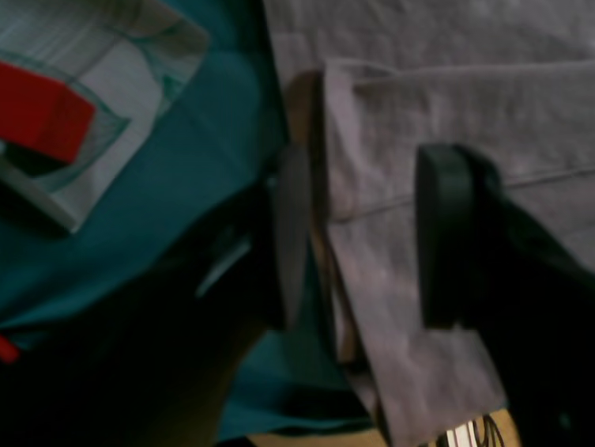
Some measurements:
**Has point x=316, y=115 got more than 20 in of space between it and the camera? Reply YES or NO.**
NO

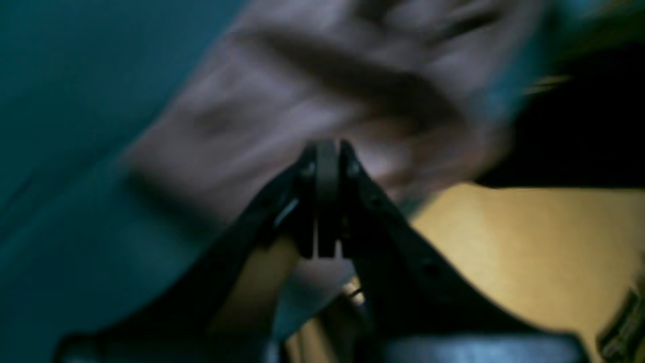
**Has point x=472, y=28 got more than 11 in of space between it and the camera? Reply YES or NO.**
NO

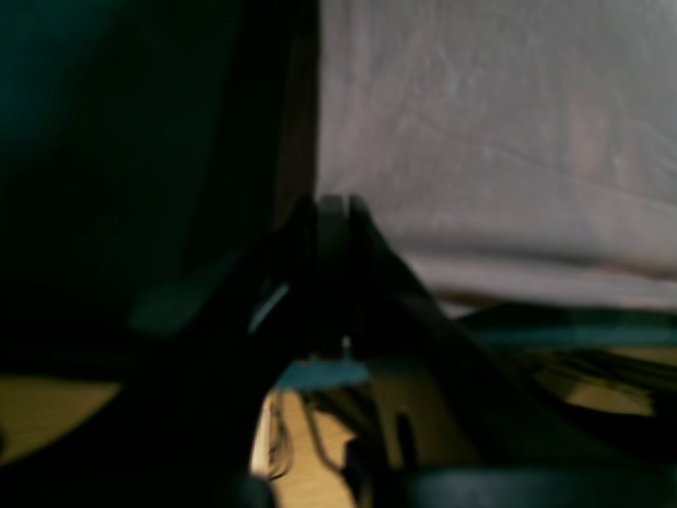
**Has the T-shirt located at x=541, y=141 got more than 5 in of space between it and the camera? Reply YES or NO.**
YES

